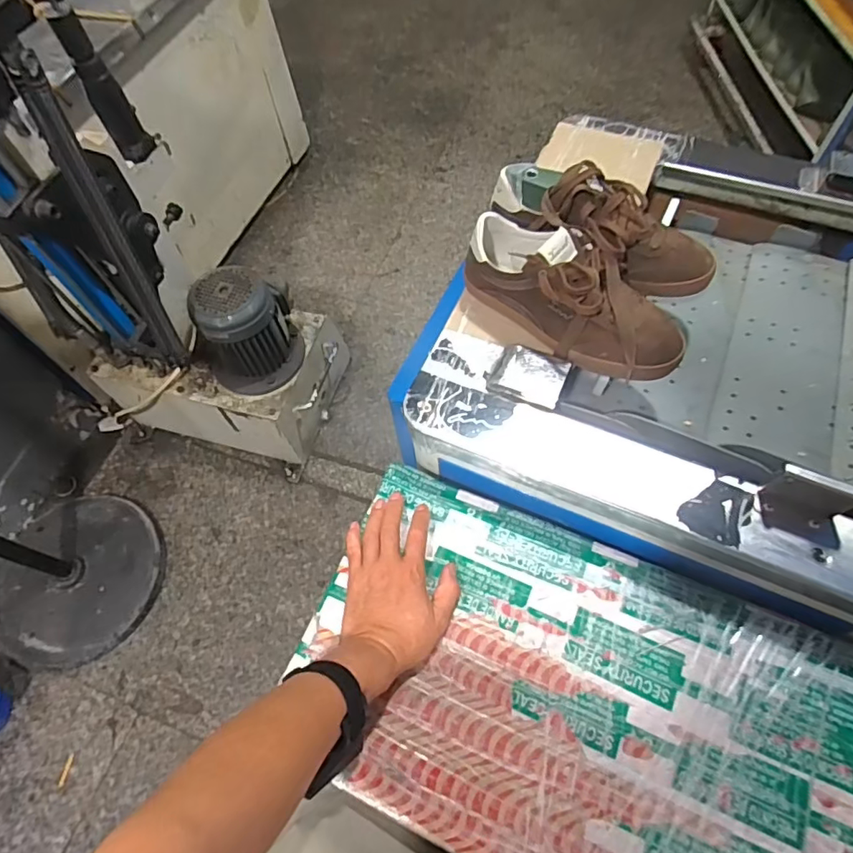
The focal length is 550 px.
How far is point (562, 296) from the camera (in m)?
0.547
